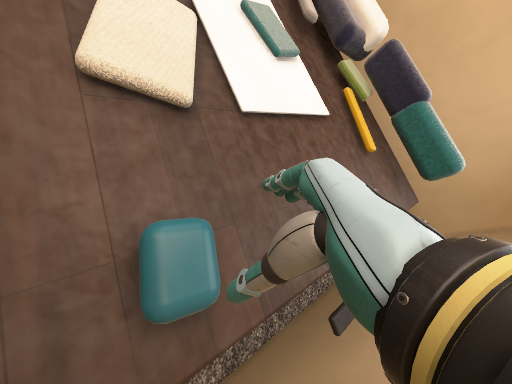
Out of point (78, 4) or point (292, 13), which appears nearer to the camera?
point (78, 4)

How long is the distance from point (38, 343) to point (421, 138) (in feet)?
5.32

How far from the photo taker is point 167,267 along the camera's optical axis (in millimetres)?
315

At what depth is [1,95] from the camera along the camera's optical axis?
1.115ft

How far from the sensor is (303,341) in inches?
39.78

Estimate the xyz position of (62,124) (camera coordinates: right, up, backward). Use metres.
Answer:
(-0.386, 0.135, -0.373)

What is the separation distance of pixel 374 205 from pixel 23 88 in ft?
1.99

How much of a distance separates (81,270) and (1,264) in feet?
0.30

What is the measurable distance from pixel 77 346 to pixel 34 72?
1.698ft

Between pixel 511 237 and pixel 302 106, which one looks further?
pixel 511 237

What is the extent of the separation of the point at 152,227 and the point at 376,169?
1222 mm

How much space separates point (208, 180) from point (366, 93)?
1.27 m

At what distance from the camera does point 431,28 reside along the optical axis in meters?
1.54

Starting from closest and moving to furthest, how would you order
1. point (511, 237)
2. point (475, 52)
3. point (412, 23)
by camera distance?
point (511, 237) → point (475, 52) → point (412, 23)

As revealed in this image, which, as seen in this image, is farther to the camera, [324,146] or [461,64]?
[461,64]

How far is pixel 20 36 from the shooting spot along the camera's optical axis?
0.39 meters

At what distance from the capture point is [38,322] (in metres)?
0.27

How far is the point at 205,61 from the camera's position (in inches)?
25.93

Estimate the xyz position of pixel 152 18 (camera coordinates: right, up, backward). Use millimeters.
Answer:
(-293, 492, -530)

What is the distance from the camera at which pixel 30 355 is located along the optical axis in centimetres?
26.1

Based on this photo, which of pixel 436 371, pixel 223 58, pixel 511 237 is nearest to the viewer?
pixel 436 371

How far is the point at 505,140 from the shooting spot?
4.435 ft

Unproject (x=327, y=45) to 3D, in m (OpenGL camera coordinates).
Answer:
(0.558, 1.143, -1.461)
